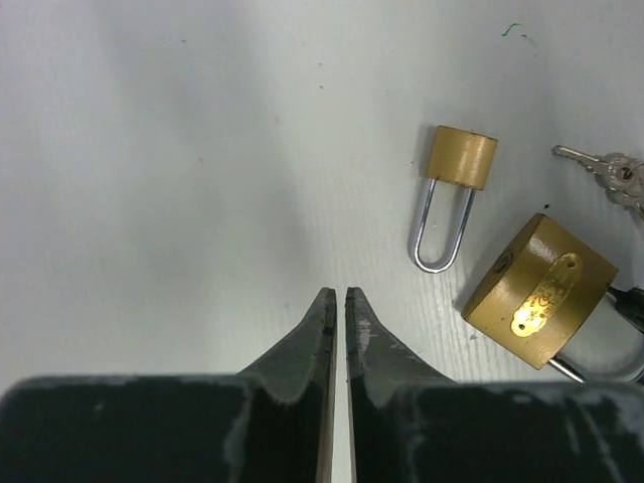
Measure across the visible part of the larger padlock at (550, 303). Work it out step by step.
Real size ≈ 6.4 cm
Edge pixels: (516, 354), (589, 248)
Apparent size = sqrt((589 - 516)^2 + (354 - 248)^2) = 129 px
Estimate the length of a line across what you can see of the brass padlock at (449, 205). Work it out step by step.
Real size ≈ 7.4 cm
Edge pixels: (432, 272), (468, 131)
Apparent size = sqrt((468 - 432)^2 + (272 - 131)^2) = 146 px
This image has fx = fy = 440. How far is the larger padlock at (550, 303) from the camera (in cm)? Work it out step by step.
Depth = focal length * real size / apparent size = 440 * 6.4 / 129 = 21.8 cm
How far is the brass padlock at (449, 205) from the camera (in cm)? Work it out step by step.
Depth = focal length * real size / apparent size = 440 * 7.4 / 146 = 22.3 cm
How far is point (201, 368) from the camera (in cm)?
23.7
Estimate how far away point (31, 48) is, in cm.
21.1
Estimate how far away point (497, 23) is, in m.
0.213
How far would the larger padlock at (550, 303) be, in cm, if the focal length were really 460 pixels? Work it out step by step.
Depth = focal length * real size / apparent size = 460 * 6.4 / 129 = 22.8 cm
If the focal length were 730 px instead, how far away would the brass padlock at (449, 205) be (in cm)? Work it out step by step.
Depth = focal length * real size / apparent size = 730 * 7.4 / 146 = 37.0 cm
